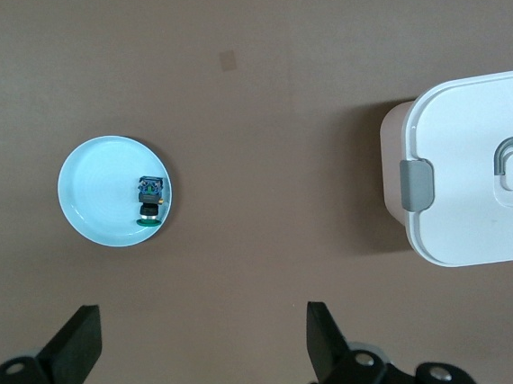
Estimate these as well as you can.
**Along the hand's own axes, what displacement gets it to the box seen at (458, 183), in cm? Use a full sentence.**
In the tool frame, the box seen at (458, 183) is offset from the fingertips by 29 centimeters right, 3 centimeters up and 26 centimeters forward.

